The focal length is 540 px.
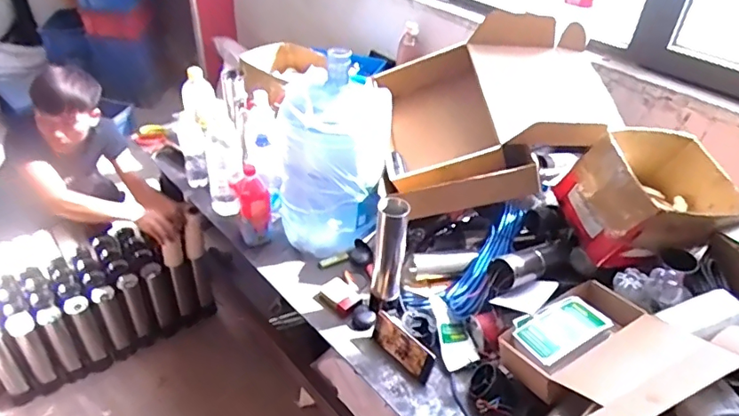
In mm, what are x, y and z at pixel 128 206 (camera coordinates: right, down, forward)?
(-809, -4, 1799)

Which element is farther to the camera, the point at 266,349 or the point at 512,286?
the point at 266,349

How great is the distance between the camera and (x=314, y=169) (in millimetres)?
1300

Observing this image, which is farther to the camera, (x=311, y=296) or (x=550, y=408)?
(x=311, y=296)

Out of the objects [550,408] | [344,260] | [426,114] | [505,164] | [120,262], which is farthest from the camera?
[120,262]

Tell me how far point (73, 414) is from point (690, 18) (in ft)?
7.063

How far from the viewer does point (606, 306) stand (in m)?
1.084

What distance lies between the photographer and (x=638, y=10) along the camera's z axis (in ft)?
5.241

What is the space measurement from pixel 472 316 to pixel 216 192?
0.808m

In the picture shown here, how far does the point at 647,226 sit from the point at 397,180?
1.842 ft

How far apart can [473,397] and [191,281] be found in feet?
3.509

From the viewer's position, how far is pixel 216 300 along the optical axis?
2.028m

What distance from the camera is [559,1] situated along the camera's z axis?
1.659 meters

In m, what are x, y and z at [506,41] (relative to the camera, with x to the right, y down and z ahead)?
(0.387, -0.469, 1.511)

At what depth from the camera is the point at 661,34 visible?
1586mm

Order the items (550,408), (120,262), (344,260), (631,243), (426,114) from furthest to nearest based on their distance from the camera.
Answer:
(120,262)
(426,114)
(344,260)
(631,243)
(550,408)

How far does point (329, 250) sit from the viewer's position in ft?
4.497

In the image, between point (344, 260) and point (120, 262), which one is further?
point (120, 262)

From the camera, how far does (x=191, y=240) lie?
1677 mm

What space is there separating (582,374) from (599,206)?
0.396 meters

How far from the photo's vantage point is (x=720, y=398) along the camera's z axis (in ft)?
2.797

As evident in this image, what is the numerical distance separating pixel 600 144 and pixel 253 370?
1.253m

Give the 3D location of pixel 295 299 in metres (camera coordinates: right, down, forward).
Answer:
(-0.175, 0.214, 1.264)
